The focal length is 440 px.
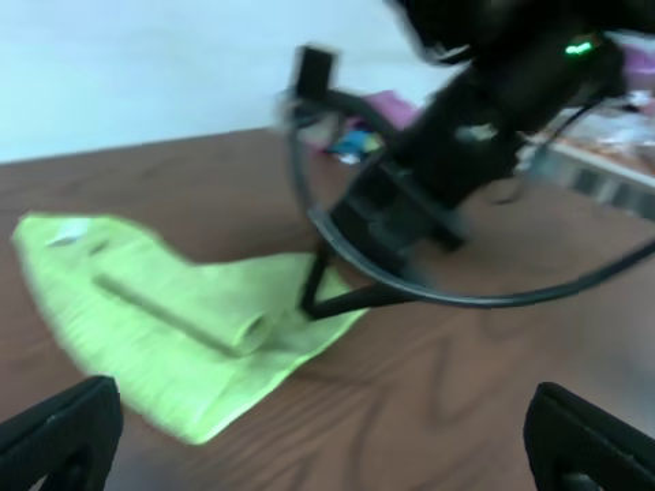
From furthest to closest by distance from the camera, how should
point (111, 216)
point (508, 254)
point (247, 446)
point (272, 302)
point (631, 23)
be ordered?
point (508, 254), point (111, 216), point (272, 302), point (247, 446), point (631, 23)

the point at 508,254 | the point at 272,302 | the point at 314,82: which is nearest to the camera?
the point at 314,82

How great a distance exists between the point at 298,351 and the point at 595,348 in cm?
32.2

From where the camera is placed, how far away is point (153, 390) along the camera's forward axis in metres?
0.298

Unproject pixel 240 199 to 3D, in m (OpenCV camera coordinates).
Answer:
(-0.116, -0.061, 0.592)

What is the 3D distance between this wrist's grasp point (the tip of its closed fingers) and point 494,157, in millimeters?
181

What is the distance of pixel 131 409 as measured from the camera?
0.985ft

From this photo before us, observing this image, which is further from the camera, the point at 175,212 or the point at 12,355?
the point at 175,212

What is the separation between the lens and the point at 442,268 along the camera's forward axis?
54.6cm

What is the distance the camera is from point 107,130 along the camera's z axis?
0.646 meters

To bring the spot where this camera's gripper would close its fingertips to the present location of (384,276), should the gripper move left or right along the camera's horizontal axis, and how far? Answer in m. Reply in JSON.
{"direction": "right", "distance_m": 0.031}

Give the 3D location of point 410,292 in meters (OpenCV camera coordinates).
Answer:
(0.041, 0.023, 0.221)

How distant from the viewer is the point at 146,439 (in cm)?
28.5

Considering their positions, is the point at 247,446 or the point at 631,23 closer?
the point at 631,23

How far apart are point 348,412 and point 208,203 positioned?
1.100 ft

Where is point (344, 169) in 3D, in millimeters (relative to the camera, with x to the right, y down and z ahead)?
(29, -129, 759)

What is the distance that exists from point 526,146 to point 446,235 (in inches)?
2.45

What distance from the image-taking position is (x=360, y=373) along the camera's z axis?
0.372 metres

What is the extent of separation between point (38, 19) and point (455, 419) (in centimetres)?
63.5

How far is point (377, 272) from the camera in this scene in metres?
0.221

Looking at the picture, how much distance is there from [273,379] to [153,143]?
19.54 inches

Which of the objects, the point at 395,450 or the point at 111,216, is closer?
the point at 395,450

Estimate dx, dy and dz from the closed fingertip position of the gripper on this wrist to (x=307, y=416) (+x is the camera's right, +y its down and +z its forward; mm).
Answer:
(-12, 93, 231)

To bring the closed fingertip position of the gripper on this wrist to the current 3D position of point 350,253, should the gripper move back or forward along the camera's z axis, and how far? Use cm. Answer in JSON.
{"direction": "forward", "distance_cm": 12.5}

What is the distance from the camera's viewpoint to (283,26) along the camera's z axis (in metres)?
0.802

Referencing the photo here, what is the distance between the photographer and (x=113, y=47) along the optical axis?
0.603 metres

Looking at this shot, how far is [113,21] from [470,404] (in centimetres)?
63.6
